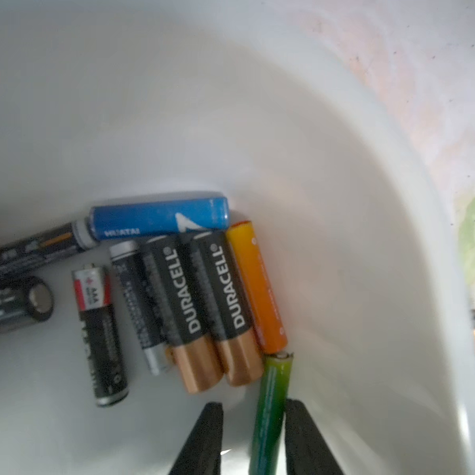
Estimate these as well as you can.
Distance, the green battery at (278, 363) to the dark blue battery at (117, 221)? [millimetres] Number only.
68
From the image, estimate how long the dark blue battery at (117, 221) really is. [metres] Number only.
0.044
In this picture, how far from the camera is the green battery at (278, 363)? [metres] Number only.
0.090
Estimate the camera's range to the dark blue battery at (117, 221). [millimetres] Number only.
84
